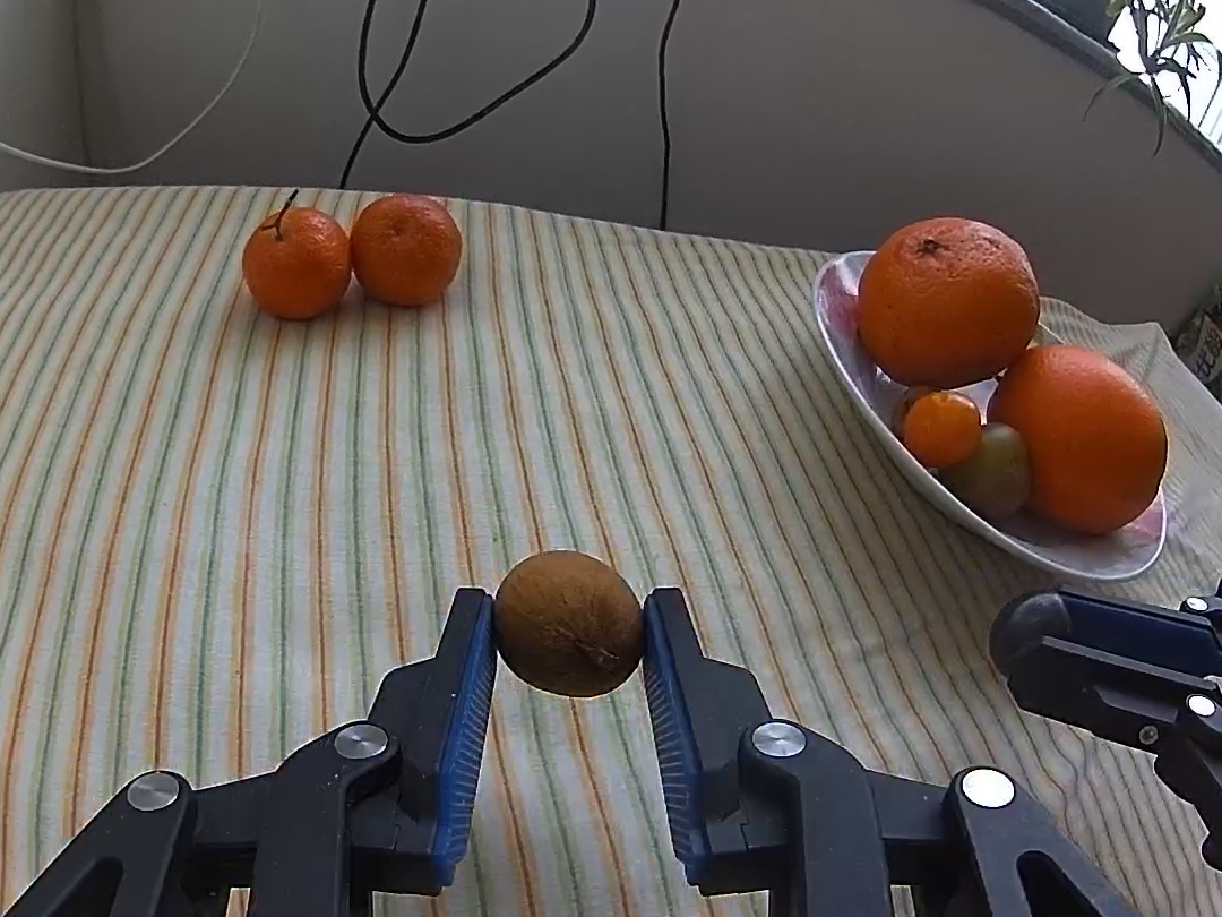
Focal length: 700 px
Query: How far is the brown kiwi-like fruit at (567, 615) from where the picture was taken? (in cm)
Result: 10.8 cm
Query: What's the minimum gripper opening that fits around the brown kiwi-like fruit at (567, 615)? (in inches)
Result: 1.0 in
